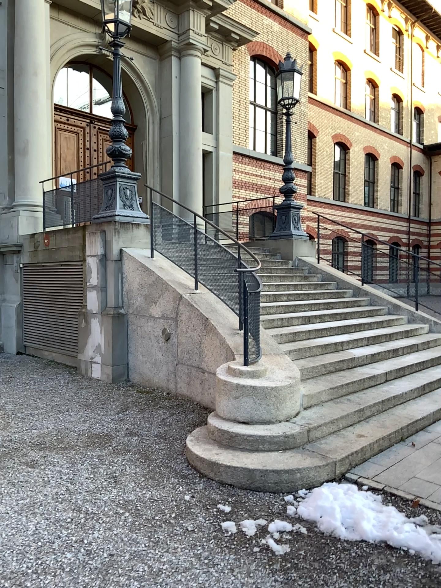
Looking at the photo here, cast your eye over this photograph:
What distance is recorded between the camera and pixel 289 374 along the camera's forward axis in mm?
4492

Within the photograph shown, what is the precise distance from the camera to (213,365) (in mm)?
4797

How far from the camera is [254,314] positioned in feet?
15.6

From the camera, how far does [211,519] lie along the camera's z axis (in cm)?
317

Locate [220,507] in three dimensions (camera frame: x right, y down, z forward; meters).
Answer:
(0.01, 1.50, 3.32)

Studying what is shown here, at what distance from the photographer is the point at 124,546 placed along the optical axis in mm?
2830

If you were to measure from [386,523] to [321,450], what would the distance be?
0.90 m

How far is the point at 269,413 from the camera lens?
4.23 m

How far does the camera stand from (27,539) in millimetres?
2883

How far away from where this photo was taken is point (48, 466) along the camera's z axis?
3.85m

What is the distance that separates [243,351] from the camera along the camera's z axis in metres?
4.66

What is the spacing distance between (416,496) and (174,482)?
1.77 metres

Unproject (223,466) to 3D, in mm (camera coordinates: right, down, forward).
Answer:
(25, 1362, 3701)

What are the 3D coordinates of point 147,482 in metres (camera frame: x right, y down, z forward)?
(-0.55, 1.46, 3.65)
